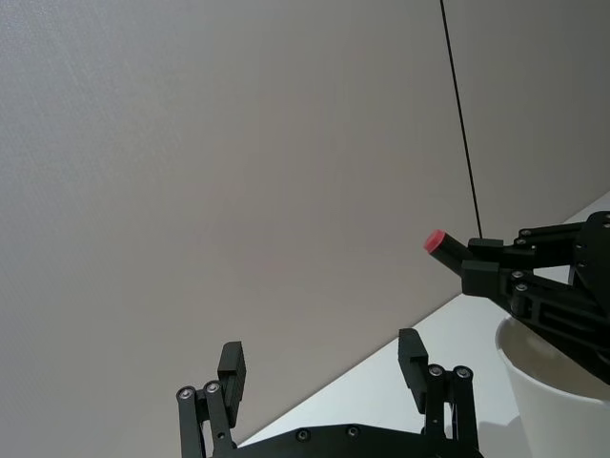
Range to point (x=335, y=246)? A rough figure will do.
about 38 centimeters
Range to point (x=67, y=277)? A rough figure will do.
about 27 centimeters
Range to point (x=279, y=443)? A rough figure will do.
about 12 centimeters
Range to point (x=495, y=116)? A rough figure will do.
about 46 centimeters
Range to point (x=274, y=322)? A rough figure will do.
about 36 centimeters
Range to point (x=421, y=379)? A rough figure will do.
about 15 centimeters
